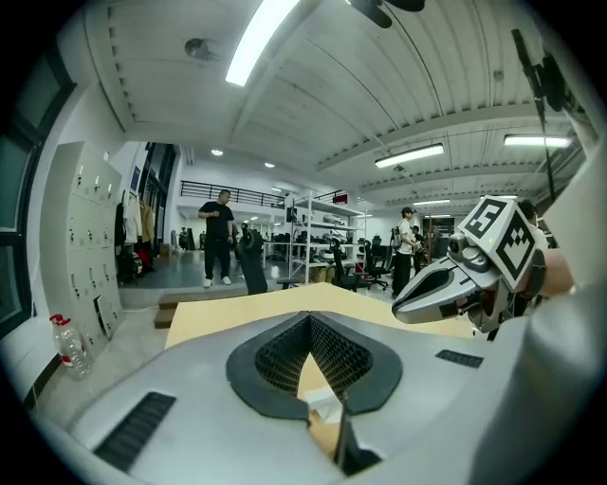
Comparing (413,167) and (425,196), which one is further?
(425,196)

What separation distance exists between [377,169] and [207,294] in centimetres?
414.8

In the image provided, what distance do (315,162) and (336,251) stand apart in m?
2.057

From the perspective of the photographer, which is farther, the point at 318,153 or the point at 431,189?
the point at 431,189

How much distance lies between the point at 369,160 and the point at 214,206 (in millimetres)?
3062

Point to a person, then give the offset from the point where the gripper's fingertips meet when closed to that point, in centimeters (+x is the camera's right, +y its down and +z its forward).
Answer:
[219,237], offset (-140.4, -12.8, 196.9)

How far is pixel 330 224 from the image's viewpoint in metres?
2.748

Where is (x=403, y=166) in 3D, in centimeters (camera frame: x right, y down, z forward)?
(214.6, -169.6, 263.3)

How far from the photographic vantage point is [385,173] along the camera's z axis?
10.267ft

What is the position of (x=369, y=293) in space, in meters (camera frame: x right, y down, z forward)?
(1.324, 1.096, 2.829)

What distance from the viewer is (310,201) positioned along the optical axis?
2.410 meters

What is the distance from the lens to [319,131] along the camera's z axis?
1923 mm

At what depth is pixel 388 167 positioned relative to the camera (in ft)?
9.184

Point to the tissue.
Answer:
[325,404]

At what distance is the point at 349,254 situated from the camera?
3.976 m

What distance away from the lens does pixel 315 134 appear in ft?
6.564

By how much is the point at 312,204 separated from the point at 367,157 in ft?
4.945

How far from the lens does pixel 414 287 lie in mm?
169

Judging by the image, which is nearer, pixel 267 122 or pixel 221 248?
pixel 267 122
